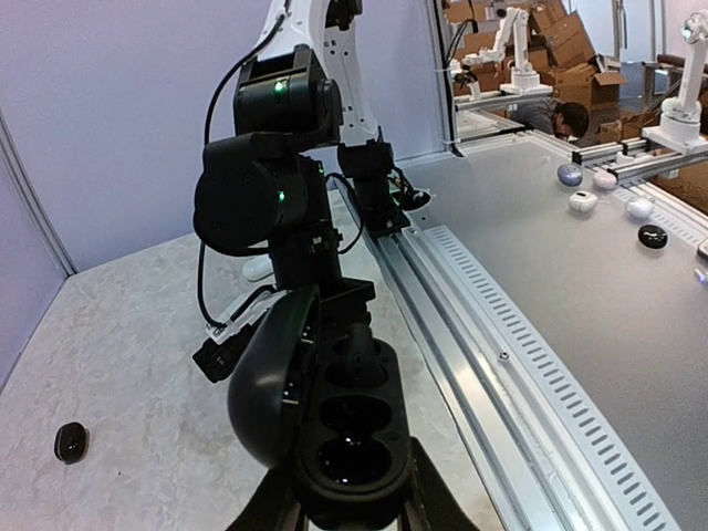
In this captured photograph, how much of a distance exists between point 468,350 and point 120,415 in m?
0.423

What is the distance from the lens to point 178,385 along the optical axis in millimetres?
413

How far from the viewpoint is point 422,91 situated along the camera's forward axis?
2.586ft

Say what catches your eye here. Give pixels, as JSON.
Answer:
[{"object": "black charging case", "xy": [352, 426]}]

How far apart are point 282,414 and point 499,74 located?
1501mm

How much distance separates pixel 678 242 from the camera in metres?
0.424

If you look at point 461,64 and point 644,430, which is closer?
point 644,430

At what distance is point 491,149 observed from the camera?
0.834 m

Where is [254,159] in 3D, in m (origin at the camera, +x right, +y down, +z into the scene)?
(-0.056, -0.059, 0.210)

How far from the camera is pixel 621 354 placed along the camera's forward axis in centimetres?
31.7

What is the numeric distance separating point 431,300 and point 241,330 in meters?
0.264

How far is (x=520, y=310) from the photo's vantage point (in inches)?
16.02

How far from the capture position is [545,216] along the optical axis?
0.556 m

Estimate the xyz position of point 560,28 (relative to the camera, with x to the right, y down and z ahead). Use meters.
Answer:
(2.193, -2.435, 3.013)

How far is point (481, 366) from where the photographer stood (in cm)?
35.7

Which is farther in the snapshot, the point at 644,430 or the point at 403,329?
the point at 403,329

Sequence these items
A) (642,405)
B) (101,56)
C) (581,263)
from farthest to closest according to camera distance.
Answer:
(101,56) > (581,263) > (642,405)

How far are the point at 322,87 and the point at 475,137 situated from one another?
0.768 metres
